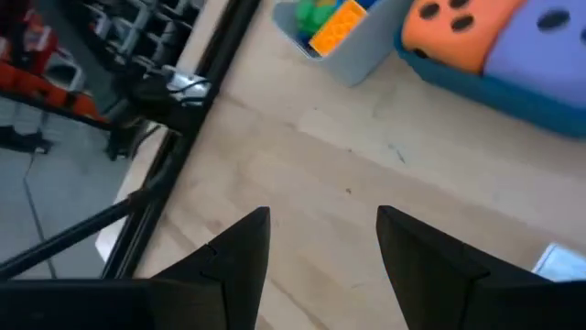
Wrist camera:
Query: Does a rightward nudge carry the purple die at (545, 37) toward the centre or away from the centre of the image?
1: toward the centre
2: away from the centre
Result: 2
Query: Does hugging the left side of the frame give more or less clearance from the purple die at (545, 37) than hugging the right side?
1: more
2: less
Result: 1
